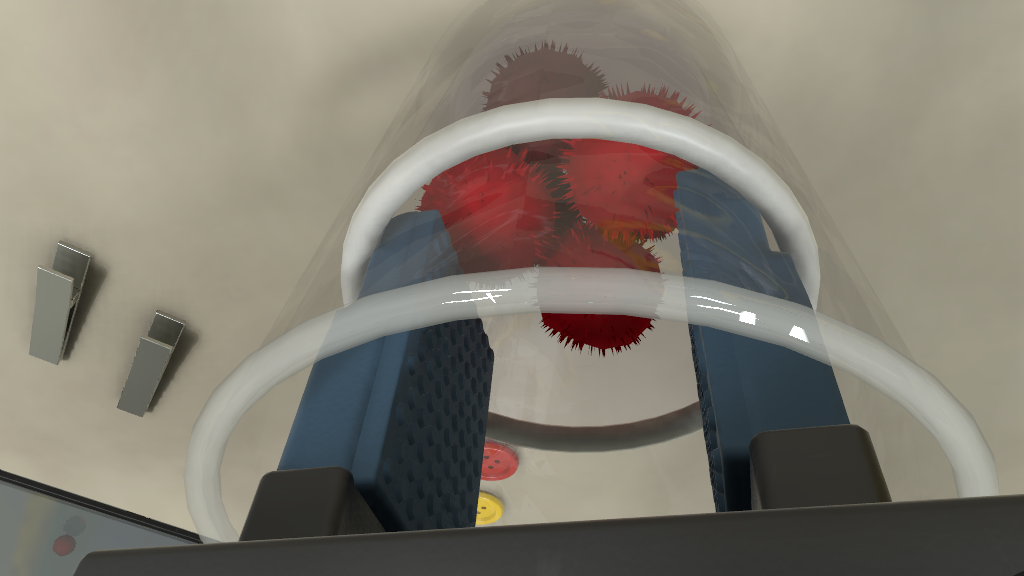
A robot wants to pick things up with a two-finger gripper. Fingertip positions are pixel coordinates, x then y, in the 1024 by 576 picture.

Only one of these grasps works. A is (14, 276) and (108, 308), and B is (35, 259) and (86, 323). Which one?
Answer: A

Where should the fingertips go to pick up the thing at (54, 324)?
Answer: [[1, 286], [112, 331]]

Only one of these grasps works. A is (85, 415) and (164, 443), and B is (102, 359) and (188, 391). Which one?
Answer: B

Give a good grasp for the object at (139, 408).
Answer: [[98, 349], [198, 387]]

